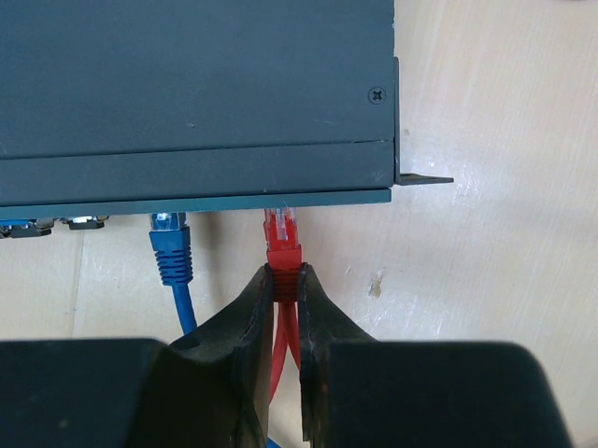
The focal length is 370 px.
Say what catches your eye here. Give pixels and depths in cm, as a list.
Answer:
- blue plug [170,245]: 14.1 cm
- red plug [281,245]: 14.1 cm

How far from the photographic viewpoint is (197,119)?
12.1cm

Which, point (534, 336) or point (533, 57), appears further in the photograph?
point (534, 336)

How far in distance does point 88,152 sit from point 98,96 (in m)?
0.02

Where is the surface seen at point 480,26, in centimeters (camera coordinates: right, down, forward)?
(7.7, -8.6, 15.6)

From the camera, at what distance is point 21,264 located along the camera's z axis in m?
0.17

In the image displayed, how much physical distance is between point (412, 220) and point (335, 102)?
0.246 feet

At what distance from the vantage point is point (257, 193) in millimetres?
126

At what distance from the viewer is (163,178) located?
12.5 cm

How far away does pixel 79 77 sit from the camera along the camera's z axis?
4.65 inches

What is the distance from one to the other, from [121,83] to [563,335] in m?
0.22

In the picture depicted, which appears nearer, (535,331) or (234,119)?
(234,119)

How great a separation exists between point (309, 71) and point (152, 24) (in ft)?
0.17

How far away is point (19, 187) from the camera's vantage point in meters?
0.12

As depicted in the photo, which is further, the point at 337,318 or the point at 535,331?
the point at 535,331

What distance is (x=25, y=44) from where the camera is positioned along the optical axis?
0.12 m

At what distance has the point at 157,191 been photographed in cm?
12.6

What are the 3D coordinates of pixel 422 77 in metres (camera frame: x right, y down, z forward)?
(0.053, -0.065, 0.160)
